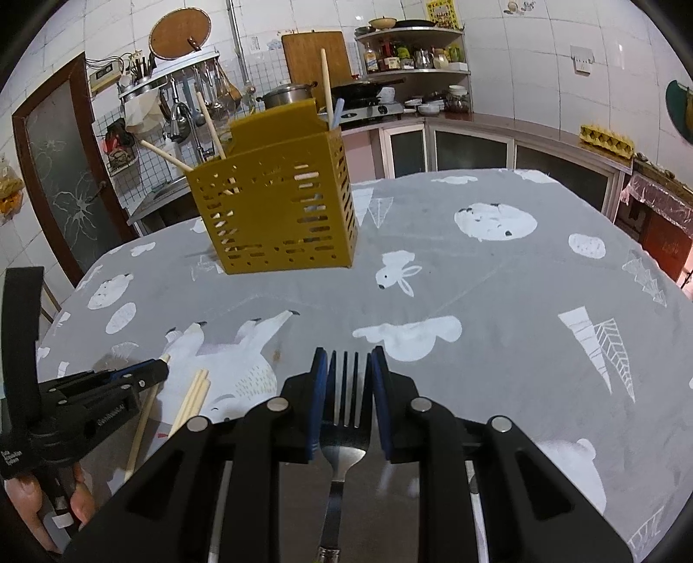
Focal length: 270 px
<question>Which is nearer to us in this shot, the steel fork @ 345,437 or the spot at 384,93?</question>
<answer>steel fork @ 345,437</answer>
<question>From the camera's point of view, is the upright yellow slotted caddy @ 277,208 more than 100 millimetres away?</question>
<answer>yes</answer>
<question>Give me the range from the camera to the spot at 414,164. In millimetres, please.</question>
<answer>1365</answer>
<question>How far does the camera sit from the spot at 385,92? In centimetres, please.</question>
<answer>130.1</answer>
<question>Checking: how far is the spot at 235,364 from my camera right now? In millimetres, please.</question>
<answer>188</answer>
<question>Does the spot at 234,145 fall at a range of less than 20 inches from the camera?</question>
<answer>yes</answer>
